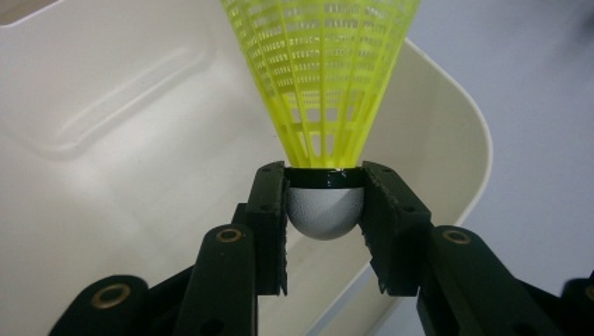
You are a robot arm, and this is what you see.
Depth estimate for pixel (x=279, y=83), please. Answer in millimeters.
78
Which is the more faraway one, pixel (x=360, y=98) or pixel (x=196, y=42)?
pixel (x=196, y=42)
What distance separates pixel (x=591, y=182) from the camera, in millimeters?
280
